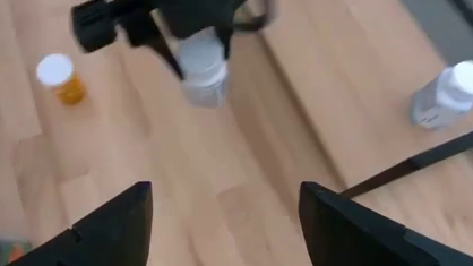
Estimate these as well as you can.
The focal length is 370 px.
How far to the left or right of where the gripper is pointing is the small white-capped bottle at pixel <445, 100>?
A) left by 25.5 cm
B) right by 25.5 cm
-> B) right by 25.5 cm
Robot, how far are your fingertips from the white-capped white bottle at pixel <201, 60>?
A) 24.7 cm
B) 37.8 cm
C) 16.2 cm
D) 10.6 cm
-> A) 24.7 cm
How far must the end effector move forward until its tips are level with the small white-capped bottle at pixel <445, 100>?
A) 16.1 cm
B) 27.9 cm
-> B) 27.9 cm
